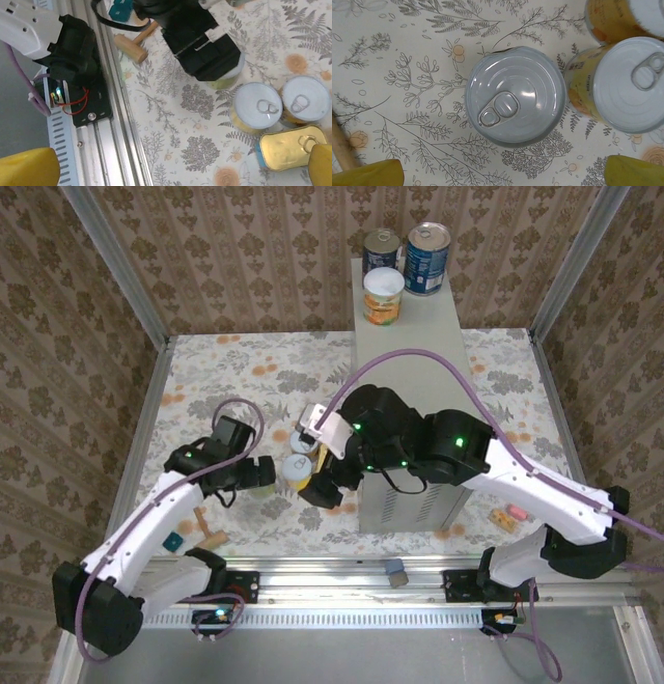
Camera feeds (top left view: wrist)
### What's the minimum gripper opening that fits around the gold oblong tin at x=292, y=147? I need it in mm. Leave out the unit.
52

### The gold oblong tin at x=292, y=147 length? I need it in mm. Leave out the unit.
105

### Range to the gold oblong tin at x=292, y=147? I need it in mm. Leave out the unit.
371

